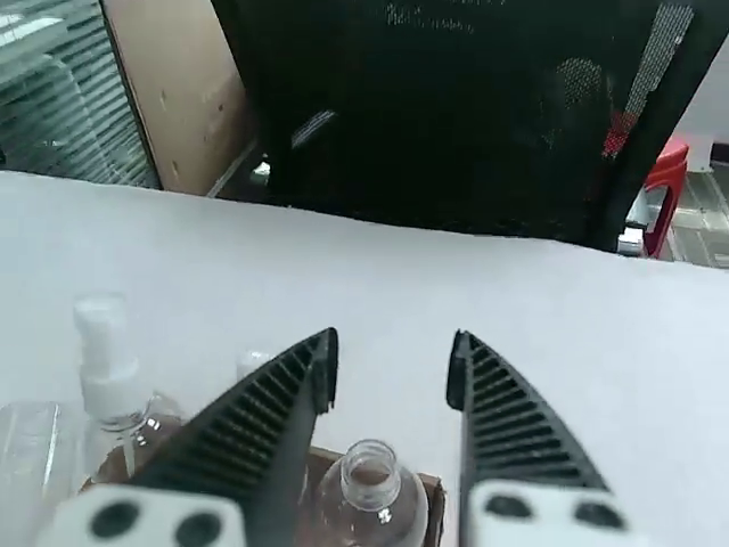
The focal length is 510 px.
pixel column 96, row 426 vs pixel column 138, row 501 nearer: Pixel column 138, row 501
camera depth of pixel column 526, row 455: 9 centimeters
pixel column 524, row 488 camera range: 8 centimeters
